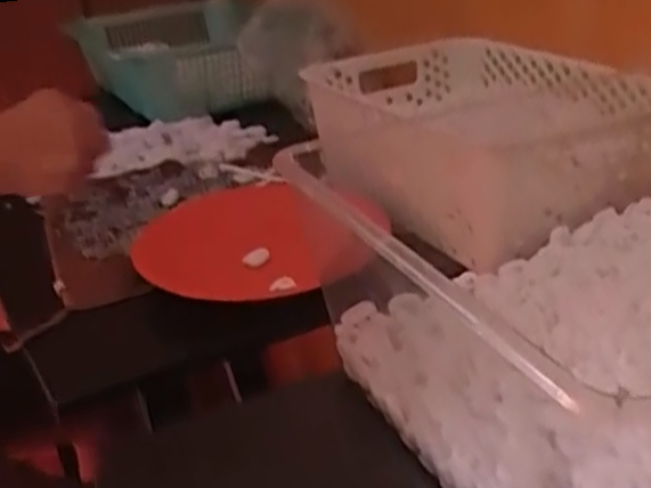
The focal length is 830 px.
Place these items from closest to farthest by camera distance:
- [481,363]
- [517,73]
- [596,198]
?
1. [481,363]
2. [596,198]
3. [517,73]

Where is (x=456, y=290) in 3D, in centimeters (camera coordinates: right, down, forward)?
(8.5, 3.0, 53.7)

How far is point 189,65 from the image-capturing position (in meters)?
1.16

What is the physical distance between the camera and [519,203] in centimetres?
65.3

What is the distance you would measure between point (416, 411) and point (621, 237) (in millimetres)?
209

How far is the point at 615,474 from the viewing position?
34.5cm

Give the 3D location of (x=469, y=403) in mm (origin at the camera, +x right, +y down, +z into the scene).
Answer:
(72, 80, 416)

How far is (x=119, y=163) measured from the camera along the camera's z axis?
0.92 meters

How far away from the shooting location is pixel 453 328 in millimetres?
501

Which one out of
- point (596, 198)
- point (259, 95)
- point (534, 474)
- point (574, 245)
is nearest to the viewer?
point (534, 474)

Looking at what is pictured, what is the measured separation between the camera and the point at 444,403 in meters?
0.42

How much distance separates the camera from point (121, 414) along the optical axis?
21.23 inches

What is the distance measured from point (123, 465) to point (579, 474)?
294 millimetres

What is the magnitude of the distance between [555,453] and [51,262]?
22.97 inches

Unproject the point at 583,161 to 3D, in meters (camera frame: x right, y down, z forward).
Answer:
(0.202, -0.065, 0.649)

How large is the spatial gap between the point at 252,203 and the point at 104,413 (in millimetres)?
354

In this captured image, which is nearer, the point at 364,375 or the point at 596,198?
the point at 364,375

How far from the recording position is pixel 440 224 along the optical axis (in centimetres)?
66.2

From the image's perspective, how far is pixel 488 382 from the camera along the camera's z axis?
430 millimetres

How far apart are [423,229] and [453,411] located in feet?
0.88

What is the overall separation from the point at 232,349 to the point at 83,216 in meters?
0.32

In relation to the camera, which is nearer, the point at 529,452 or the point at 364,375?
the point at 529,452

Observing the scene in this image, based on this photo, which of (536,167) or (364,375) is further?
(536,167)
